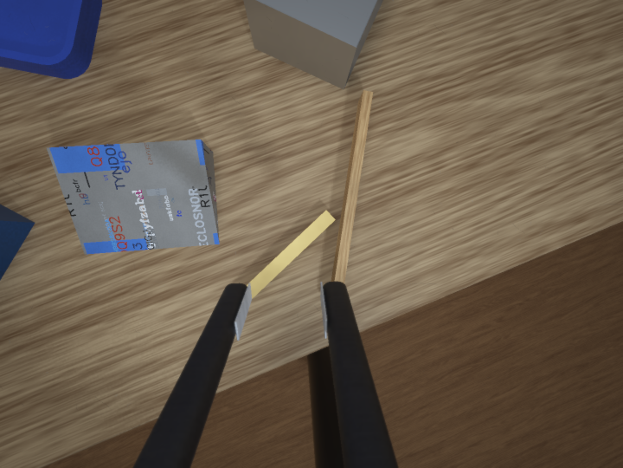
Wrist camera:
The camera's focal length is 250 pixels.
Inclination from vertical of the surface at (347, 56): 0°
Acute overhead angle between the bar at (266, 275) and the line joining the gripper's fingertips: 43°
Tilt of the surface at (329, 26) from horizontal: 0°
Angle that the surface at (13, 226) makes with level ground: 90°
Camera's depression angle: 87°
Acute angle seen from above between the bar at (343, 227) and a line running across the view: 81°
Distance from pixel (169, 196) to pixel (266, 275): 9.6 centimeters
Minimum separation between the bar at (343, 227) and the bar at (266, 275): 0.5 centimeters
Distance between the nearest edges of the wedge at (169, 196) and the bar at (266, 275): 4.0 centimeters
